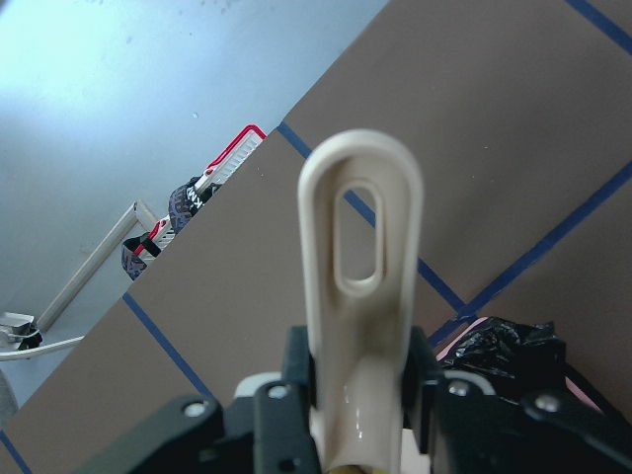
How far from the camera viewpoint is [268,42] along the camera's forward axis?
1.249 meters

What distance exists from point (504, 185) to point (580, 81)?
0.324ft

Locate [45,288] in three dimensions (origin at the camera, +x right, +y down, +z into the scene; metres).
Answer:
(-0.868, 0.167, 1.440)

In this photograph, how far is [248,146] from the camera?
105.6cm

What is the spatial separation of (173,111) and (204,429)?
1350mm

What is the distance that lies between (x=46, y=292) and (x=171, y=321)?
1.211 m

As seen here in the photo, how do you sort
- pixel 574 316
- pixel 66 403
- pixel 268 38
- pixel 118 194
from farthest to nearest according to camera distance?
pixel 118 194 → pixel 268 38 → pixel 66 403 → pixel 574 316

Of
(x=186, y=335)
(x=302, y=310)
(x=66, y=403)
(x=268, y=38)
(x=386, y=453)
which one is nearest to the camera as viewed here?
(x=386, y=453)

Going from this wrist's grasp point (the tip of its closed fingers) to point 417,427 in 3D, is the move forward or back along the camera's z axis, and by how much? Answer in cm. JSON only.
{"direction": "back", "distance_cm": 3.2}

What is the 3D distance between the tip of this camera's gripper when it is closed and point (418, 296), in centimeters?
25.2

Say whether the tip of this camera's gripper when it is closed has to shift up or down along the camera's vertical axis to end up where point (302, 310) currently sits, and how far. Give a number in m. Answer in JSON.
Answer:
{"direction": "down", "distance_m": 0.031}

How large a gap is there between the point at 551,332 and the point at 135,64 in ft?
4.581

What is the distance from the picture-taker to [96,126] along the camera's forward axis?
1.391m

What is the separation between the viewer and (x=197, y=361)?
0.456 meters

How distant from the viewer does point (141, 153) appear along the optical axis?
1.349m

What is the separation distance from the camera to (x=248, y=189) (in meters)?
0.439

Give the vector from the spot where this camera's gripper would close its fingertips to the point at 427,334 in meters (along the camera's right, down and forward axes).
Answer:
(0.078, 0.047, 0.241)

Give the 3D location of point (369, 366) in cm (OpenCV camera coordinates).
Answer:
(1.4, 4.1, 14.4)

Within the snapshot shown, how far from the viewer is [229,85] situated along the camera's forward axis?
1.279m

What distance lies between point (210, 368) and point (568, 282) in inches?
13.03

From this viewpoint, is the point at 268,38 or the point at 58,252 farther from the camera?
the point at 58,252

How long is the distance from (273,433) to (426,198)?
333 mm

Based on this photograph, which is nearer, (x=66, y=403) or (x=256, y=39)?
(x=66, y=403)

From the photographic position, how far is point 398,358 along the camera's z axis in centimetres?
13.9

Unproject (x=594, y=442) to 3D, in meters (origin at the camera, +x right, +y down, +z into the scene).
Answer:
(0.052, 0.040, 0.089)

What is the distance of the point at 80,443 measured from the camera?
0.494m

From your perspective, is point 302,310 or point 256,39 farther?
point 256,39
